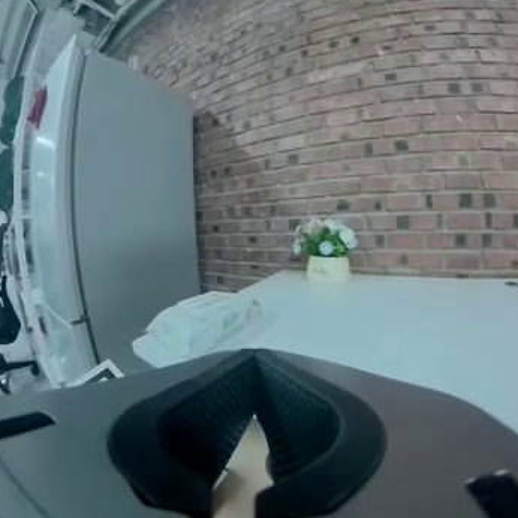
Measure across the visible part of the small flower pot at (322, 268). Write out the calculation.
Actual span ~ 11.6 cm
Opposite edges: (307, 269), (349, 269)
Span in pixels = 349 - 307 = 42 px
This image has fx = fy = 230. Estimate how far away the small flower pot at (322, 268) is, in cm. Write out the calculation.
Depth = focal length * actual span / span in pixels = 230 * 11.6 / 42 = 63.5 cm
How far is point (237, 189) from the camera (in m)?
0.867
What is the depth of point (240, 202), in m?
0.868
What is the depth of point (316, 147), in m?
0.710
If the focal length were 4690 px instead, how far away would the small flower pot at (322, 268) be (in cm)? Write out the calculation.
Depth = focal length * actual span / span in pixels = 4690 * 11.6 / 42 = 1295.3 cm
